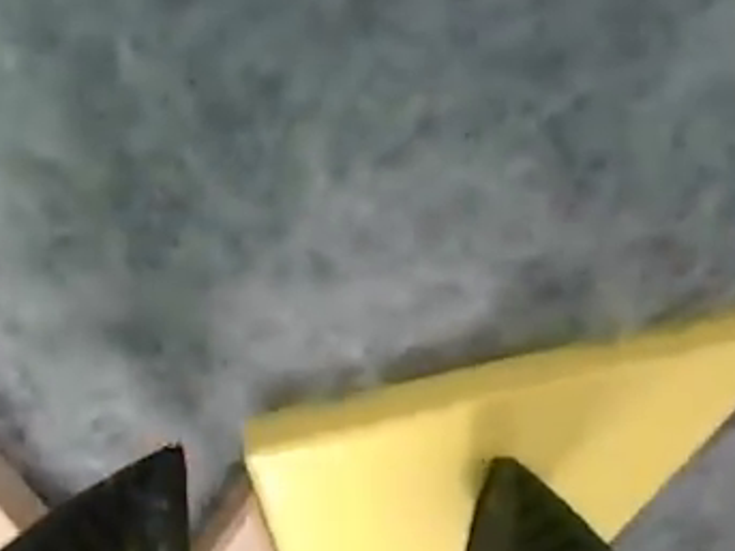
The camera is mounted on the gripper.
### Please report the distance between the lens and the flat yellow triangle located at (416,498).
12.3cm

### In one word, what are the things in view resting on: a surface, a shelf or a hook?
Surface

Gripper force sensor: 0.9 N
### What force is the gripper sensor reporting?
The gripper force sensor reports 0.9 N.

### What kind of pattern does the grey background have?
It has a mottled, cloudy pattern of lighter and darker patches.

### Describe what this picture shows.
A flat yellow piece with straight edges lies on a mottled grey surface, with two dark gripper tips and parts of some light tan or pinkish objects at the bottom.

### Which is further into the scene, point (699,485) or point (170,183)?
Point (699,485)

